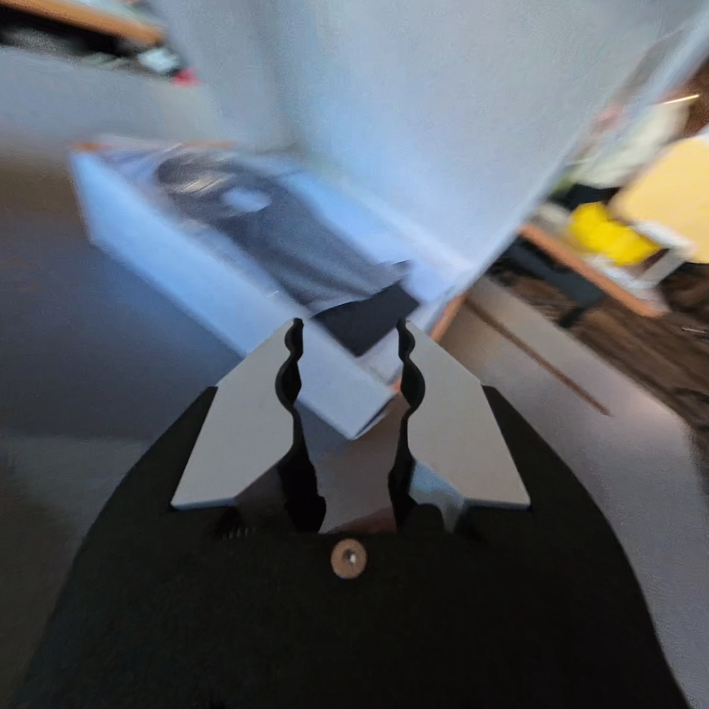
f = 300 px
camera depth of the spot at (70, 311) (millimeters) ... 244
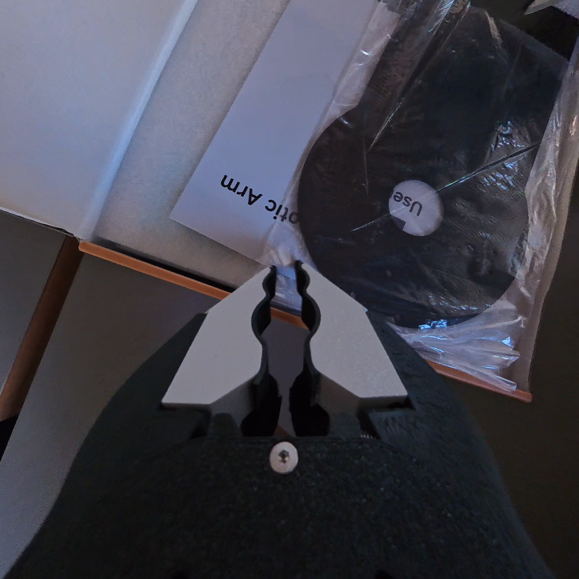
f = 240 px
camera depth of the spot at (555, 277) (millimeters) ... 255
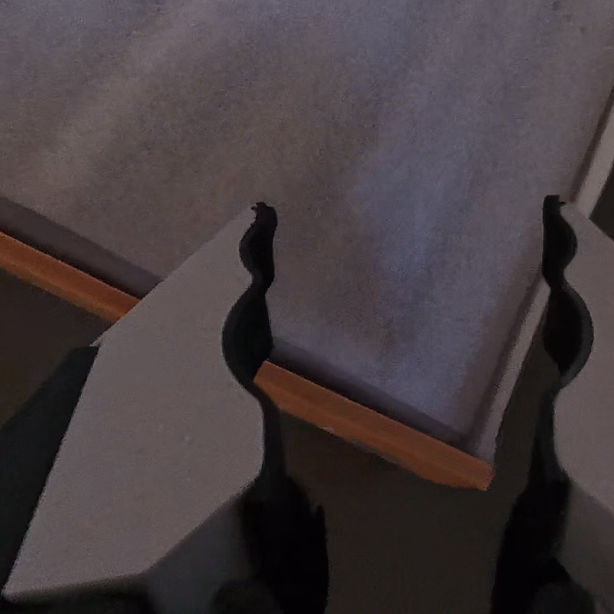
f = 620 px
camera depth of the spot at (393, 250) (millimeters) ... 172
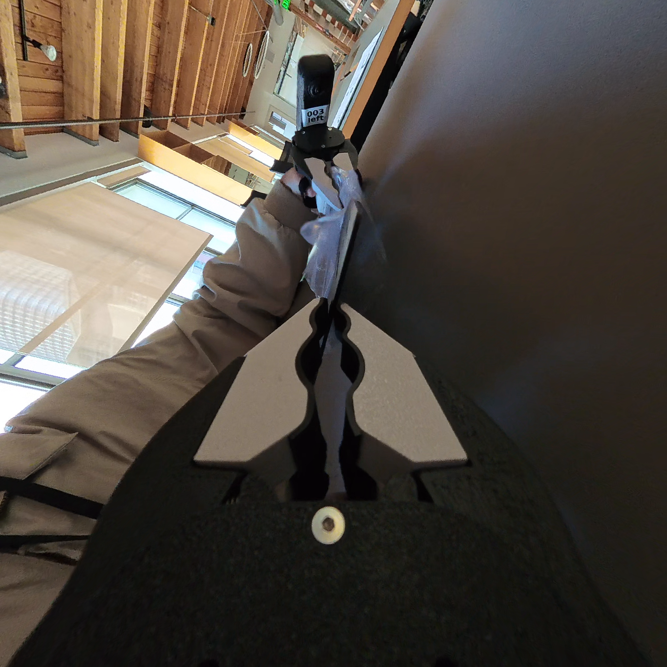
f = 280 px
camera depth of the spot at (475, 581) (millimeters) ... 43
